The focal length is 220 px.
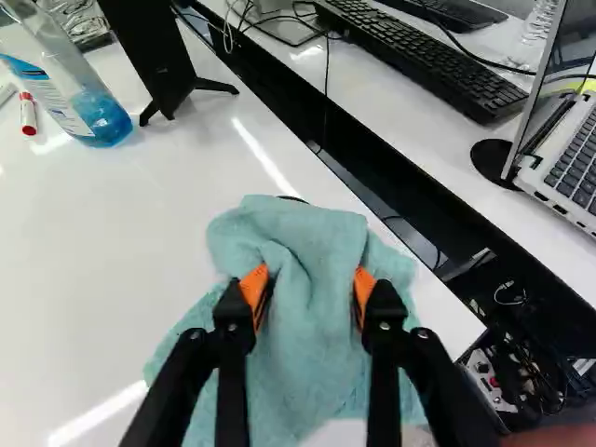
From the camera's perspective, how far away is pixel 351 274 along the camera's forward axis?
6.52 inches

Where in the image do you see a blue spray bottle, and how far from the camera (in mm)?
(98, 115), 271 mm

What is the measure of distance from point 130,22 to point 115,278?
0.239m

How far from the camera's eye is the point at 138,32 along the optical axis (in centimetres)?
20.3

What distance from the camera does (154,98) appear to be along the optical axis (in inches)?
9.67

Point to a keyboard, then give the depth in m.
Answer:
[418, 56], 0.355 m

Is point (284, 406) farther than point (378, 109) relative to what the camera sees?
No

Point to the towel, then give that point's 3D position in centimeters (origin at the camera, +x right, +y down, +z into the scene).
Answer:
(313,327), at (0.5, 6.6, 15.6)

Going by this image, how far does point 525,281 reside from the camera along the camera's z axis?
0.233 meters

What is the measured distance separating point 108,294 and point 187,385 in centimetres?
17.4

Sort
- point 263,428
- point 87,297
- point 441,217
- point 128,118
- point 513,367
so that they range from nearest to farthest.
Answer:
point 263,428 < point 87,297 < point 441,217 < point 128,118 < point 513,367

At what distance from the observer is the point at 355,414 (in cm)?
16.2

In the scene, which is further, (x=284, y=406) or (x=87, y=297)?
(x=87, y=297)

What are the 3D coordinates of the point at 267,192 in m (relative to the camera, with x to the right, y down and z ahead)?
(-0.047, -0.048, 0.265)

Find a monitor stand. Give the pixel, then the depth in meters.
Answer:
(168,56), 0.238 meters

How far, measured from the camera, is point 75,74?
9.29 inches

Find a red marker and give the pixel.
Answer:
[27,114]

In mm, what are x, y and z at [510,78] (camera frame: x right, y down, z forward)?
(353, -267, 373)

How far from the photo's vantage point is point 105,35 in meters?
0.450

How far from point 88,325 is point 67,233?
0.115 meters

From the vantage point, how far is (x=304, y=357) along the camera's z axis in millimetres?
151

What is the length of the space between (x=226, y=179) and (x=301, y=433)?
0.258m
